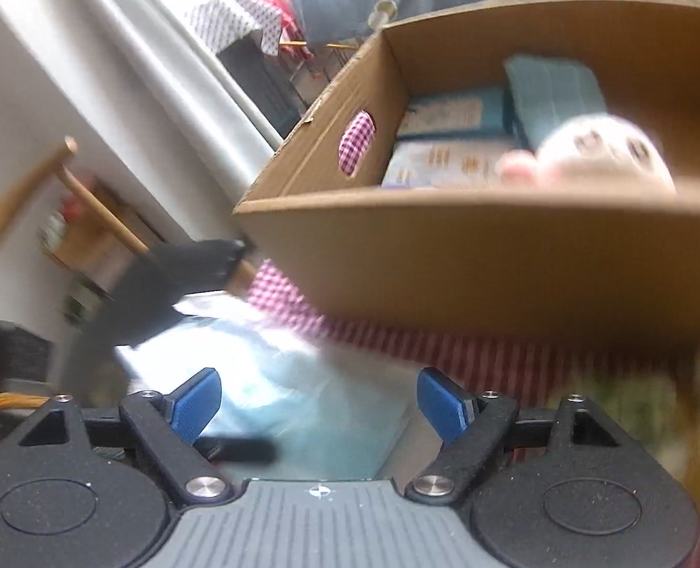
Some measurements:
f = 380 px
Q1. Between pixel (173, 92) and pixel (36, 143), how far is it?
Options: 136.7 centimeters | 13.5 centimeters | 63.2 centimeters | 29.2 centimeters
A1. 63.2 centimeters

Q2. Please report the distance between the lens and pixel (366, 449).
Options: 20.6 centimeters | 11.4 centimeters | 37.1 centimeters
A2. 20.6 centimeters

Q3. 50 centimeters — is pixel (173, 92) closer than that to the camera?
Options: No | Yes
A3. No

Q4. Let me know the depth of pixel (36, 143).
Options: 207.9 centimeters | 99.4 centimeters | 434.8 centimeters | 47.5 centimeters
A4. 99.4 centimeters

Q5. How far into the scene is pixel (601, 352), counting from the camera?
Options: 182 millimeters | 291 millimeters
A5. 182 millimeters

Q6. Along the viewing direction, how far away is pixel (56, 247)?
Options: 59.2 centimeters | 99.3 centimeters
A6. 99.3 centimeters

